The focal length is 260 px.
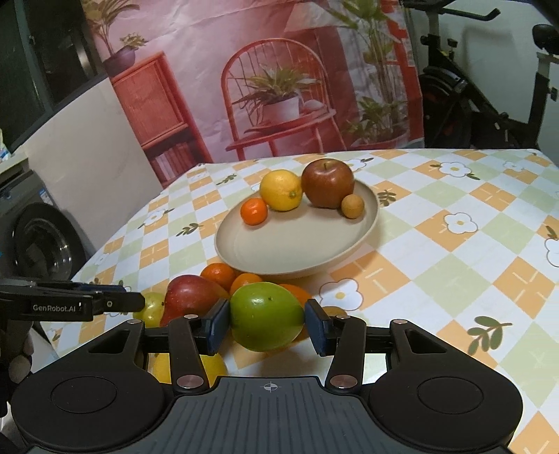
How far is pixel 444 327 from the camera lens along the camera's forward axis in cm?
15.8

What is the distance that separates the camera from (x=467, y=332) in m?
0.144

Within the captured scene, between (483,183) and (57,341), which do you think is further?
(57,341)

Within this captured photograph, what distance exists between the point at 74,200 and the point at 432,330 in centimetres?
147.6

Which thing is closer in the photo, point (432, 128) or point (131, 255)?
point (131, 255)

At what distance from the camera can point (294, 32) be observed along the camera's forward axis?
0.718 metres

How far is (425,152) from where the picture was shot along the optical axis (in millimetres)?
381

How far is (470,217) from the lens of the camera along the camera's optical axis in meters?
0.229

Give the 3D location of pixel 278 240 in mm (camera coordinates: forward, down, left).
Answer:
(307, -5, -14)

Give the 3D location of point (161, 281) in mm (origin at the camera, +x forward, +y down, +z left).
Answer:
(326, 49, 140)

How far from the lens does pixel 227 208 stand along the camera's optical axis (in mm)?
428

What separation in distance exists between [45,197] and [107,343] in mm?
1420

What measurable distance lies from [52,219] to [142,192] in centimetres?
49.0

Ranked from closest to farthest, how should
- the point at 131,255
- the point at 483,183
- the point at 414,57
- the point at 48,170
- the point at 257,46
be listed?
1. the point at 483,183
2. the point at 131,255
3. the point at 257,46
4. the point at 414,57
5. the point at 48,170

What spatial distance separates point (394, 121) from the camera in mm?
1001

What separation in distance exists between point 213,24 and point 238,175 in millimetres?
623

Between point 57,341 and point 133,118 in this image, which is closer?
point 57,341

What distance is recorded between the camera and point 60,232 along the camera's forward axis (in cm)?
98.1

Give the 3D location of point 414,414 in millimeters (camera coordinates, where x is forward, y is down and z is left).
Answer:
(41, 37, -32)

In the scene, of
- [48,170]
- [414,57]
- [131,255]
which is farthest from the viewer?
[48,170]

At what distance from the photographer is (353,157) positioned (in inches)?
17.38

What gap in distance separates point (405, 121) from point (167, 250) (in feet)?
3.882

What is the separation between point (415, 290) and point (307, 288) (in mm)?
100
